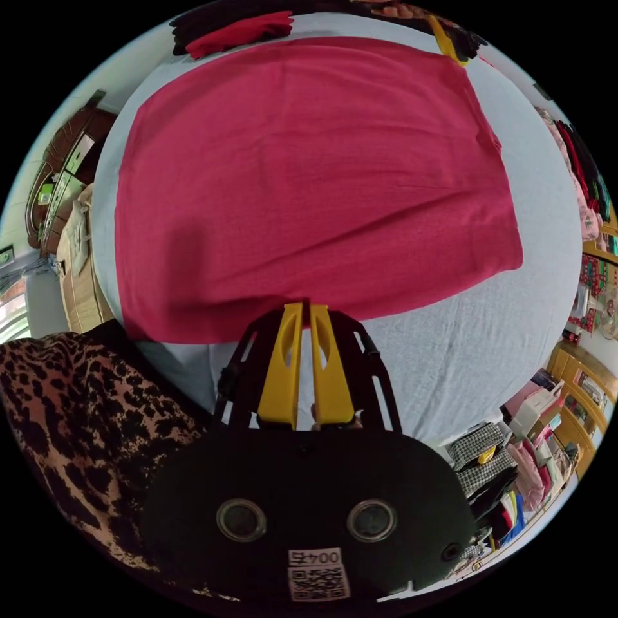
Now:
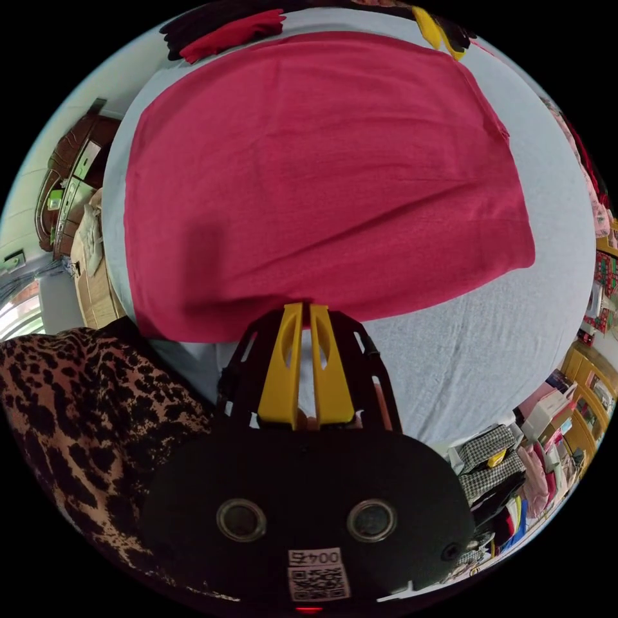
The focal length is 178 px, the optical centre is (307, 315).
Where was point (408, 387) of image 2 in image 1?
[404, 385]
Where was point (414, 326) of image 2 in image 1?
[410, 325]
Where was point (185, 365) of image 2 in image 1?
[175, 370]
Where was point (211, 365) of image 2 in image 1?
[204, 368]
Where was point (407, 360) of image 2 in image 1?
[403, 358]
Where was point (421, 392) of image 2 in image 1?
[417, 389]
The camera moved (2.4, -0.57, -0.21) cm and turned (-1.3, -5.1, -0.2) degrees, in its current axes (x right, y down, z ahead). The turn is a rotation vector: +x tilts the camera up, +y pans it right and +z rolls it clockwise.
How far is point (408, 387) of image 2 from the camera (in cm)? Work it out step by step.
In image 1: (404, 385)
Lens distortion: too large to triangulate
Depth by eye ~ 27.4 cm
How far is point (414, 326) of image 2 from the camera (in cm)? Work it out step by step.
In image 1: (410, 325)
Lens distortion: too large to triangulate
Depth by eye ~ 24.2 cm
